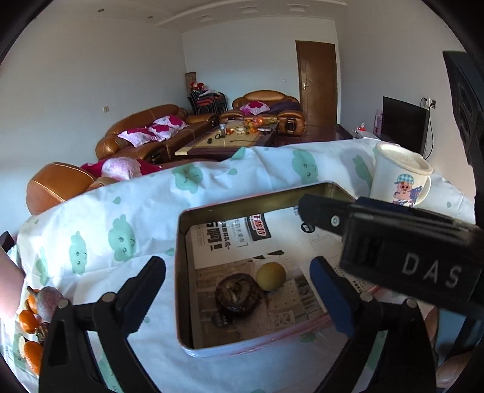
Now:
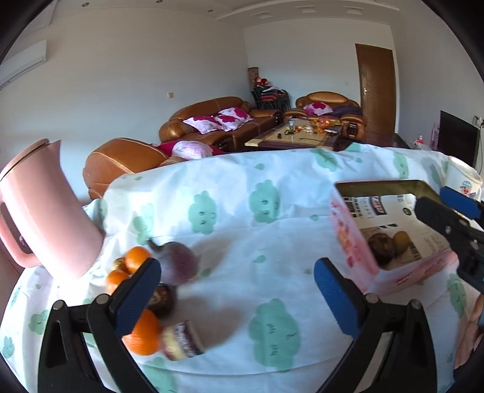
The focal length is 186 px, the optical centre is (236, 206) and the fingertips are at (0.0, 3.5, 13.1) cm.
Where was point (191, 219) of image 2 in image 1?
[71, 259]
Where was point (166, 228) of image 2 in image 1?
[57, 269]
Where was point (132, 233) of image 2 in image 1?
[36, 275]
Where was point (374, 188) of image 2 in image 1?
[247, 206]
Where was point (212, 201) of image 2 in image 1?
[83, 241]
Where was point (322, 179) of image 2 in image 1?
[181, 204]
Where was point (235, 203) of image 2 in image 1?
[98, 242]
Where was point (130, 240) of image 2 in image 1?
[34, 282]
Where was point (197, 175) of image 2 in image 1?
[71, 215]
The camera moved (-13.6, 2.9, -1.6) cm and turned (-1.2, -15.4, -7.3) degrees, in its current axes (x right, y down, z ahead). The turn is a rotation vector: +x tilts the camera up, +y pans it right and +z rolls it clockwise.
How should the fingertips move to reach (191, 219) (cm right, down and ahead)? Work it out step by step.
Match in image 1: (71, 259)
Lens distortion: too large to triangulate
Estimated depth ≈ 26.9 cm
Right of the camera = (x − centre x) × depth / focal length = (191 − 236) × 26.9 / 186 = -6.5 cm
Down from the camera = (y − centre y) × depth / focal length = (219 − 206) × 26.9 / 186 = 1.9 cm
Offset = (right, down, depth) − fingertips = (-6.5, 1.9, 26.9) − (0.0, 3.5, 13.1) = (-6.5, -1.6, 13.8) cm
Is that point where the fingertips would close? no
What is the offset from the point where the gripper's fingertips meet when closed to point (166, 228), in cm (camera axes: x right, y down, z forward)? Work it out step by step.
Match in image 1: (57, 269)
Lens distortion: too large to triangulate
Estimated depth ≈ 26.5 cm
Right of the camera ≈ -10.6 cm
Down from the camera ≈ 3.3 cm
Offset = (right, down, depth) − fingertips = (-10.6, 3.3, 26.5) − (0.0, 3.5, 13.1) = (-10.6, -0.2, 13.4) cm
Is that point where the fingertips would close? no
